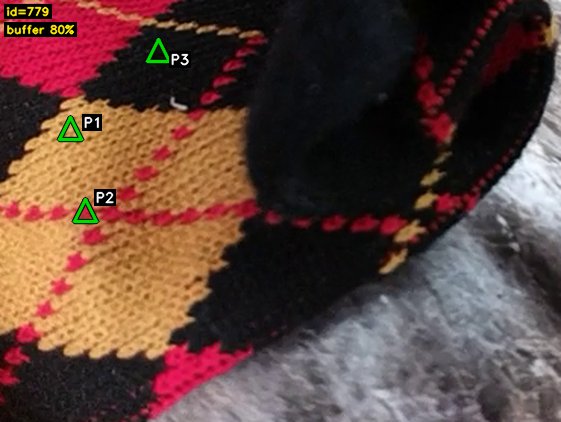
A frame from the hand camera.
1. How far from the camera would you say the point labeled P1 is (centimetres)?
7.1 cm
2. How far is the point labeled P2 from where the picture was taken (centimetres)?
6.8 cm
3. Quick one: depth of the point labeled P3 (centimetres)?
7.9 cm
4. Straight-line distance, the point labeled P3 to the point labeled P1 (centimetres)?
1.9 cm
